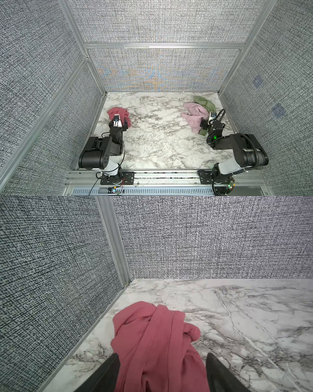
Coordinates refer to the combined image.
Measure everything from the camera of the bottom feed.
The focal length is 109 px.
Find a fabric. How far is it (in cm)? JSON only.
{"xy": [152, 340], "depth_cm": 18.4}
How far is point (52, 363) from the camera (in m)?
0.259
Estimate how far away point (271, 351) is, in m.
0.204
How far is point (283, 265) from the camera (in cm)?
41.6
